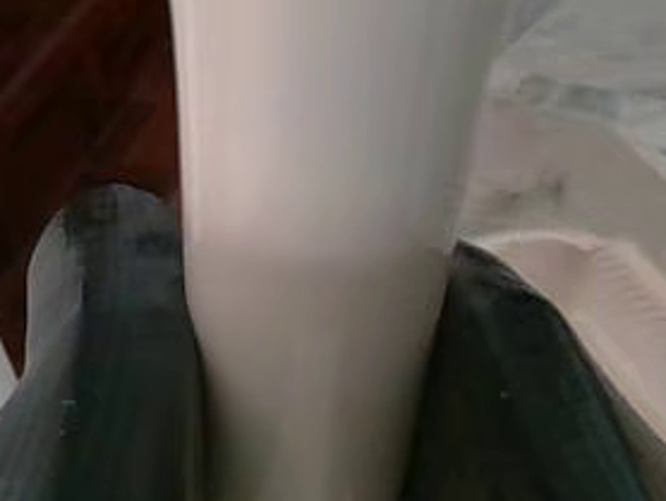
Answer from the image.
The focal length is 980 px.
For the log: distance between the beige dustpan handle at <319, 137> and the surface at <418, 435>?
33 millimetres
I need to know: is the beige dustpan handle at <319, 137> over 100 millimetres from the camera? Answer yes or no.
no
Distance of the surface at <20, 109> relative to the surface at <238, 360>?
881 millimetres
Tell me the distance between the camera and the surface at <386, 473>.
85 millimetres
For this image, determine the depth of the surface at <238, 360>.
74 millimetres
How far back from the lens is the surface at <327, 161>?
63 millimetres
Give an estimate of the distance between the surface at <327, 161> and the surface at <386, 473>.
33 millimetres
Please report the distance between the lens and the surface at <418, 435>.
85 millimetres
